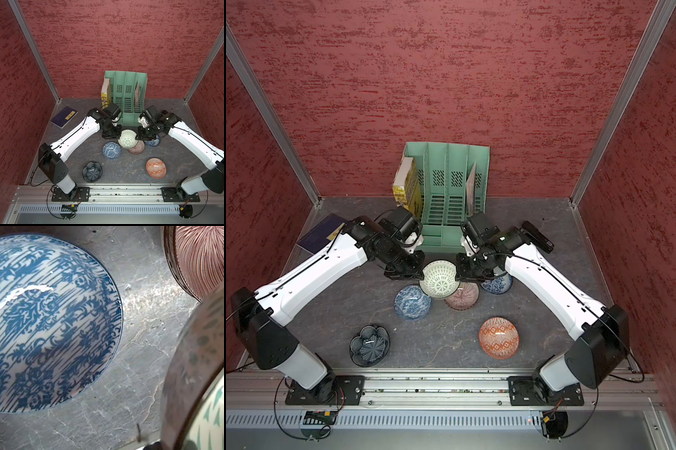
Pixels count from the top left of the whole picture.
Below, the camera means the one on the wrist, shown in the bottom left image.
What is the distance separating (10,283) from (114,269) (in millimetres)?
81

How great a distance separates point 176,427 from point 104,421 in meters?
0.264

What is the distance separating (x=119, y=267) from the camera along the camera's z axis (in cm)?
27.0

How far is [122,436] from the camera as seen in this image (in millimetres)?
353

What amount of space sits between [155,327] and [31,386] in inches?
4.70

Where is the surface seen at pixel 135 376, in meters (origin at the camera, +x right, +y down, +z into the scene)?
(0.026, 0.034, 0.324)

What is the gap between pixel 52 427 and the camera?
326 mm

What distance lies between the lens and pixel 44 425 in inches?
12.72

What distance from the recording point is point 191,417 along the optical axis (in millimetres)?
77

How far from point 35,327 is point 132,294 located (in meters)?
0.084

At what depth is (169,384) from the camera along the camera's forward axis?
97 millimetres

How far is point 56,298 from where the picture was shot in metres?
0.260

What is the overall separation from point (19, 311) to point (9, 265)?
37 mm

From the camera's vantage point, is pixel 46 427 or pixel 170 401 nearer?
pixel 170 401

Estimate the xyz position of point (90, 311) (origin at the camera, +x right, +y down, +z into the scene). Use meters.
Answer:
(-0.015, -0.021, 0.257)

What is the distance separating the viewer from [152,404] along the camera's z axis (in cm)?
34.6

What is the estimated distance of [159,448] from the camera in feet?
0.311

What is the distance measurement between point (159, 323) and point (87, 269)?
107 millimetres

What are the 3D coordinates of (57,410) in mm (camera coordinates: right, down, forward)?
(-47, 59, 319)
